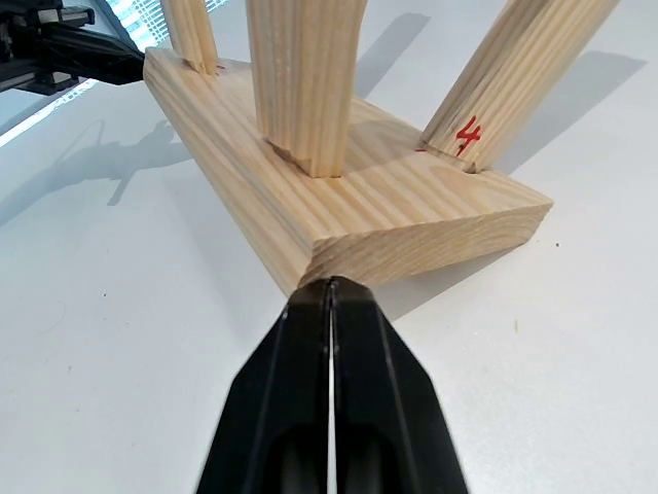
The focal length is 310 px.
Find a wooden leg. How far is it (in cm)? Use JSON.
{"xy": [538, 36], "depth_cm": 12.6}
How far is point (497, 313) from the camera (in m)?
0.147
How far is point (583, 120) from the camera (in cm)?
19.4
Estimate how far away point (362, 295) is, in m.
0.080
